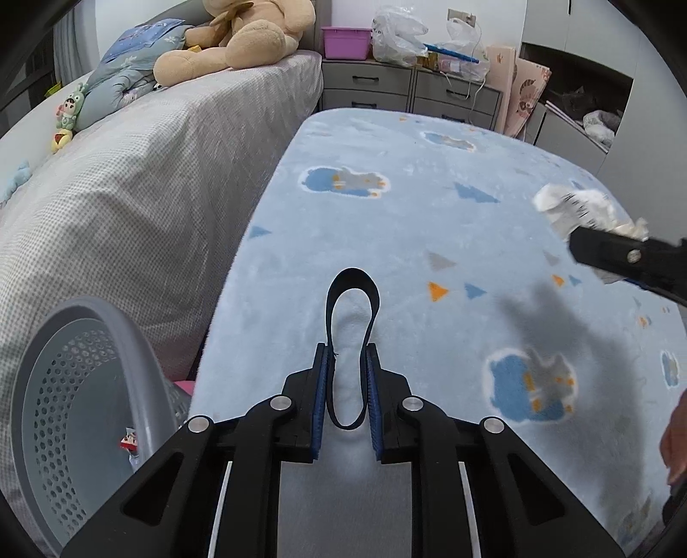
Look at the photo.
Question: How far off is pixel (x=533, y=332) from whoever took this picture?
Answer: 6.1 in.

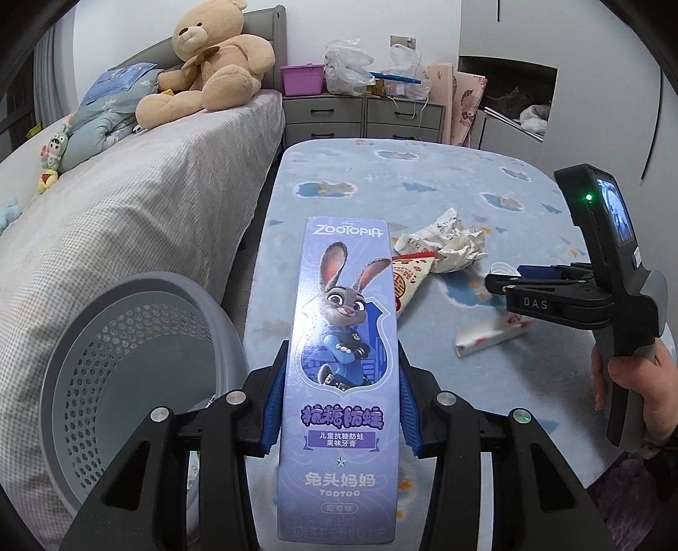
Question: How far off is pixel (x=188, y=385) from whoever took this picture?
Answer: 13.0 in.

